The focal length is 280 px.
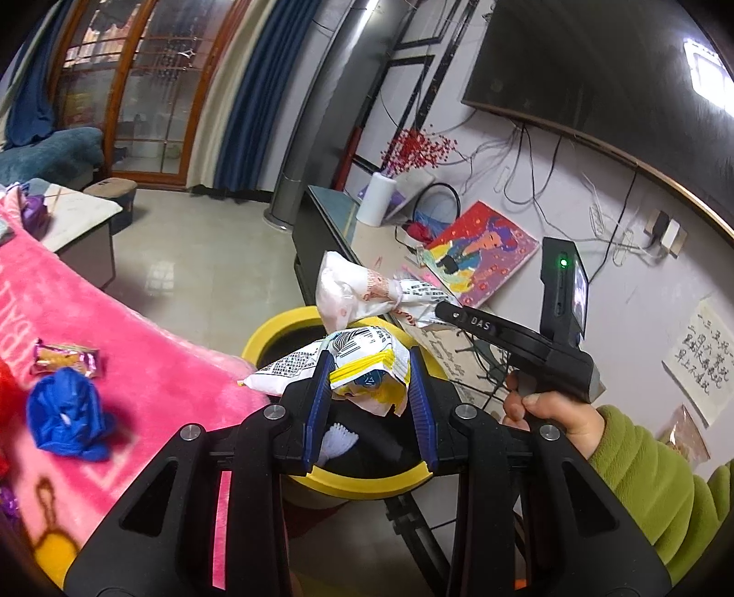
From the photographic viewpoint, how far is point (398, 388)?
0.115m

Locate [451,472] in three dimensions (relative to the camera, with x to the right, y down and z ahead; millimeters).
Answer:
(22, 47, 61)

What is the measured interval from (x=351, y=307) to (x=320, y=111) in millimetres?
1628

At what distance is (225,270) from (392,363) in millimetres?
1308

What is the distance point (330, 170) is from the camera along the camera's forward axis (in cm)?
175.3

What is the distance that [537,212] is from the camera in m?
0.713

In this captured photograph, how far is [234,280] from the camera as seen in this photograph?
118.7 centimetres

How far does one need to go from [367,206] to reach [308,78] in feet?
4.503

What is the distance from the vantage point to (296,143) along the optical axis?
1.554 m

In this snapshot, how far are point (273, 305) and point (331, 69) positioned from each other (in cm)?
141.5

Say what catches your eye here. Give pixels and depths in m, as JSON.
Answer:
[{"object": "yellow-rimmed bin", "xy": [362, 484], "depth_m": 0.214}, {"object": "crumpled yellow-and-white snack bag", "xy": [362, 372], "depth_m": 0.105}]

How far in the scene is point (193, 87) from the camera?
140.4cm

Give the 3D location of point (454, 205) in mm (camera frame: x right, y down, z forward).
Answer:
(329, -324, 989)

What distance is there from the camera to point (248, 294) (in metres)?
1.154

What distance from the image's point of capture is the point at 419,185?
1.128 meters

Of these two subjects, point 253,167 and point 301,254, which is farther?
point 253,167

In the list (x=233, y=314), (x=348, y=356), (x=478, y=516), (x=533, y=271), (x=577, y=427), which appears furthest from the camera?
(x=233, y=314)

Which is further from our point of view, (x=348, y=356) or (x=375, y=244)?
(x=375, y=244)
